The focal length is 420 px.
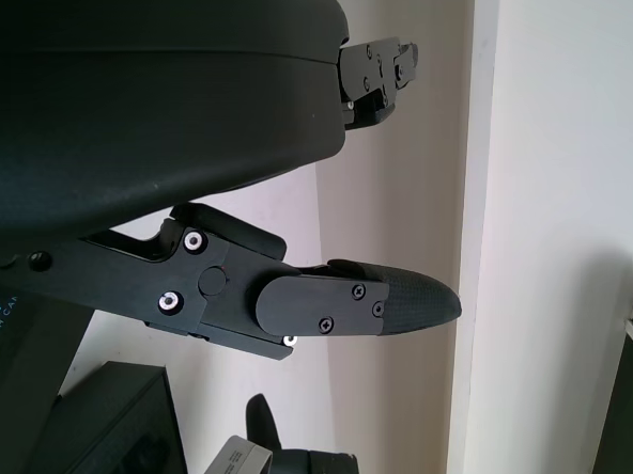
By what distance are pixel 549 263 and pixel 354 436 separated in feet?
1.412

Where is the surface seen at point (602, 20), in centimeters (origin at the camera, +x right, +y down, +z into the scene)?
(33.7, -25.6, 50.0)

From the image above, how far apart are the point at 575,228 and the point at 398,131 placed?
1.030ft

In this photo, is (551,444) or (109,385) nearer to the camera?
(109,385)

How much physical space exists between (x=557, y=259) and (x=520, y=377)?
224 millimetres

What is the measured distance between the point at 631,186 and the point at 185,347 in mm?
621

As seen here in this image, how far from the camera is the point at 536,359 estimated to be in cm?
70.1

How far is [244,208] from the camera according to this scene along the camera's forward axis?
0.368 m

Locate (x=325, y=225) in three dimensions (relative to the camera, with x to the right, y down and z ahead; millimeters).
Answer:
(12, -15, 577)

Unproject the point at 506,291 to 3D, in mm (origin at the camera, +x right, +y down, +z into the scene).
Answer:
(294, 85, 654)

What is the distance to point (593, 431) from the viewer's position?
0.753 m

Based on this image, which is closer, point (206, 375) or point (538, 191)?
point (206, 375)

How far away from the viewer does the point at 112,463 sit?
16.3 cm

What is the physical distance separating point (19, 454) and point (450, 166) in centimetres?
49.6

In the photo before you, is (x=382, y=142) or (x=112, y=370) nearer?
(x=112, y=370)

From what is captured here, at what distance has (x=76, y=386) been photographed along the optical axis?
7.18 inches

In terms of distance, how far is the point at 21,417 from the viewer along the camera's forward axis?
0.123 m

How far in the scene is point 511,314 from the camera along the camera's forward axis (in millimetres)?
670

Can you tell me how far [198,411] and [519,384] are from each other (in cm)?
62.3

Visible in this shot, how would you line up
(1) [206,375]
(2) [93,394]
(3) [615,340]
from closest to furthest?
1. (2) [93,394]
2. (1) [206,375]
3. (3) [615,340]

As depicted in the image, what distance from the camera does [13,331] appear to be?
4.67 inches

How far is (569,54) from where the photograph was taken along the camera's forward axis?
51.7cm

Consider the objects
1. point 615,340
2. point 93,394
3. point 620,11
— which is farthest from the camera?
point 615,340
